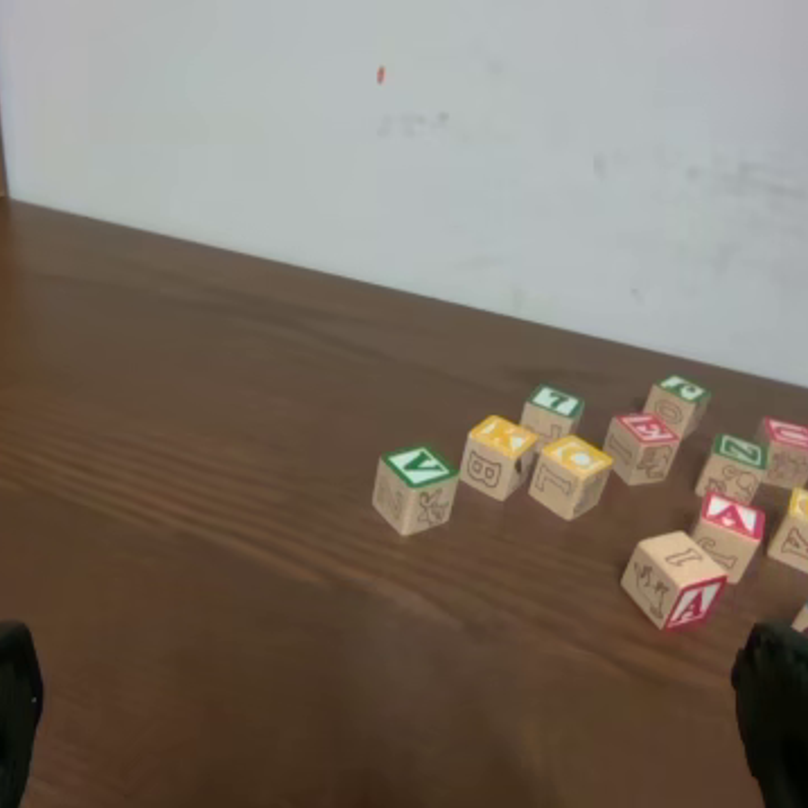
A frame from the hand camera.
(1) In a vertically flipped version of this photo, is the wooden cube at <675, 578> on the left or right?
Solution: right
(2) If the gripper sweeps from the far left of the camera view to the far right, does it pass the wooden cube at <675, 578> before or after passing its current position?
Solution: after
